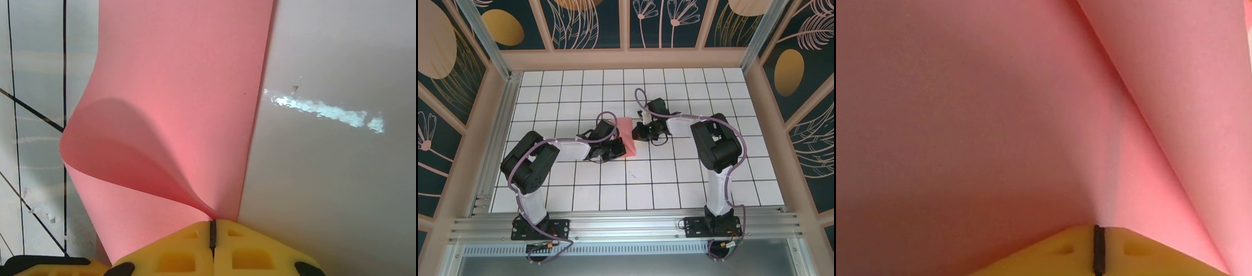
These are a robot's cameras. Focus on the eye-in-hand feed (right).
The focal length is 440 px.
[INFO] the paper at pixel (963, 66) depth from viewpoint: 7.0 cm
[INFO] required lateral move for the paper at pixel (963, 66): Left
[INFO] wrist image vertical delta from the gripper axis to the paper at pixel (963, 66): Up 4.5 cm
